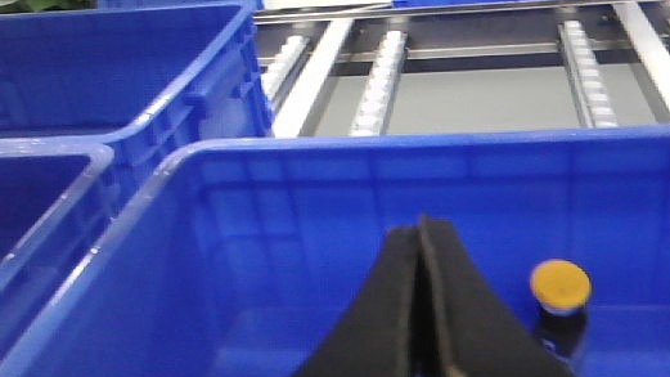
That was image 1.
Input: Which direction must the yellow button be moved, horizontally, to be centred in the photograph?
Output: left
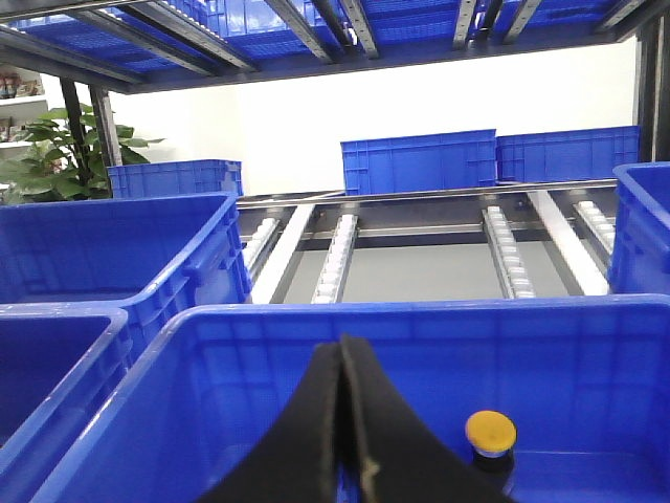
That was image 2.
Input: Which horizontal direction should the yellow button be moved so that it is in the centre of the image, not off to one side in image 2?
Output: left
